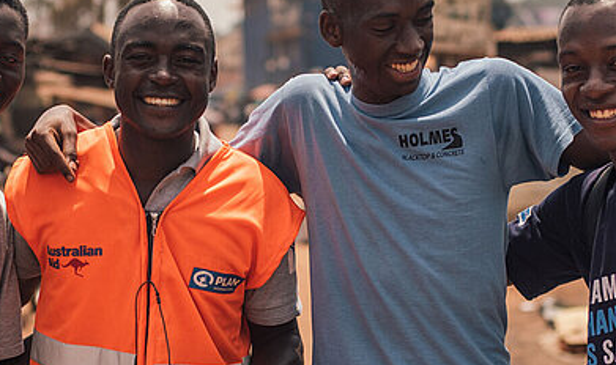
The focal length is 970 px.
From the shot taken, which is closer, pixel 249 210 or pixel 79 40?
pixel 249 210

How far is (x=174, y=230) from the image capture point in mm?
2401

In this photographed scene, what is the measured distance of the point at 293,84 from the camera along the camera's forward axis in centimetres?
282

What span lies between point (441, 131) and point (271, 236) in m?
0.56

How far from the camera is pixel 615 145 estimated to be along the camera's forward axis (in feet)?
7.66

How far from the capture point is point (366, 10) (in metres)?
2.59

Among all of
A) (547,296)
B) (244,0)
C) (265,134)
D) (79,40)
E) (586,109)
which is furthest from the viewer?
(244,0)

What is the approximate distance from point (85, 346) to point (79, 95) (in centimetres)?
1566

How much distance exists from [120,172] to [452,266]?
35.3 inches

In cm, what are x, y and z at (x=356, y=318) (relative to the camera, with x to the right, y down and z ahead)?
(13, 36, 255)

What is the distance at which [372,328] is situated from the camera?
253 centimetres

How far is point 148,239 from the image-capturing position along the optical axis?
2404mm

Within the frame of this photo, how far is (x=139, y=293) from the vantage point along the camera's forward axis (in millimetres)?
2363

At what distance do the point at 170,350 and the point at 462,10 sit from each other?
82.3 feet

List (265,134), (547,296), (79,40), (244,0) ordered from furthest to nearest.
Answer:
(244,0) > (79,40) > (547,296) > (265,134)

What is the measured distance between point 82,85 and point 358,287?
1725cm

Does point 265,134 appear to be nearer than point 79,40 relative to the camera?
Yes

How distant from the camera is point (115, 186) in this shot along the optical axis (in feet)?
8.06

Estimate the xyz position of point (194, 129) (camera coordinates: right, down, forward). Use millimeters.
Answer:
(-315, -146, 2661)

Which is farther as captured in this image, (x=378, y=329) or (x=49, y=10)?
(x=49, y=10)

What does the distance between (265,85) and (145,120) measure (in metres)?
41.0

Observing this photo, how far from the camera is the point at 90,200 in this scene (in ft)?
7.99

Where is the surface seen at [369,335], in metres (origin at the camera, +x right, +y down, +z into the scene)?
(0.16, 0.40, 2.54)
